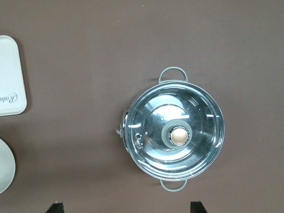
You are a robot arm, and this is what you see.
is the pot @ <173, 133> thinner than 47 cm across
yes
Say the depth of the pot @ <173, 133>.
464 mm
